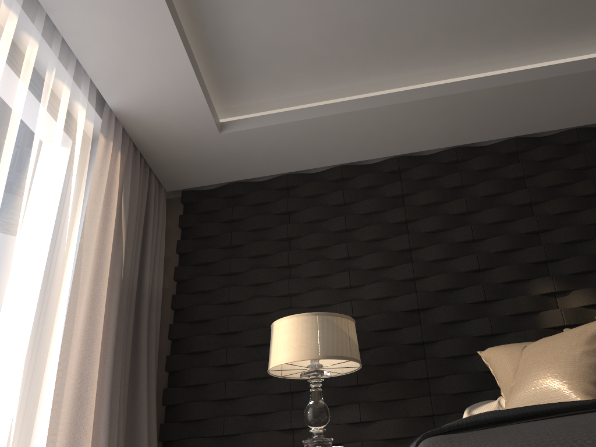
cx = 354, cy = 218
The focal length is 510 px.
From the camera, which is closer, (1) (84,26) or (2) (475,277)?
(1) (84,26)

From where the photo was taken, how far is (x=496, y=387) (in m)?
2.83

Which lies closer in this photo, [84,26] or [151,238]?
[84,26]

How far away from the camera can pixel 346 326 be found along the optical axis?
8.19 feet

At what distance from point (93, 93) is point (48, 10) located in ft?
1.83

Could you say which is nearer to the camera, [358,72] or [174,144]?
[358,72]

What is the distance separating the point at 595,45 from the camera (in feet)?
9.91

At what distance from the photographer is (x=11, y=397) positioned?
1.95m

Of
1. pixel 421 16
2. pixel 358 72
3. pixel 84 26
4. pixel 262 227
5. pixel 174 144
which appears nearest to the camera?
pixel 84 26

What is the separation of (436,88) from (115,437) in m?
2.56

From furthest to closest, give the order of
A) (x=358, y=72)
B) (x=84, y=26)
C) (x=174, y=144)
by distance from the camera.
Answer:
(x=174, y=144) > (x=358, y=72) > (x=84, y=26)

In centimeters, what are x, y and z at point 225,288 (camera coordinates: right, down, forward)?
(-84, 46, 334)

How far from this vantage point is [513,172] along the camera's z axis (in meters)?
3.36

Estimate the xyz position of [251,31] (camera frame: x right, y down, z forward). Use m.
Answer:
(-0.55, -1.00, 2.74)

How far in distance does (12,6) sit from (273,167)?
1.78 meters

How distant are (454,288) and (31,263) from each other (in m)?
2.18

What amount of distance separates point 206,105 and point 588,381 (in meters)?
2.38

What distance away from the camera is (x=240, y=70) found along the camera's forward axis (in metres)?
2.99

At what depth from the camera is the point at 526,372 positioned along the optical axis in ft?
6.28

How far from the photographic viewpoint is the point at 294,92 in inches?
126

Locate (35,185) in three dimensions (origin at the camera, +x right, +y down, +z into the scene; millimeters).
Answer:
(-1392, -144, 2237)

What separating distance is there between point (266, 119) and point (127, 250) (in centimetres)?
113

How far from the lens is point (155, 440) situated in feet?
9.54
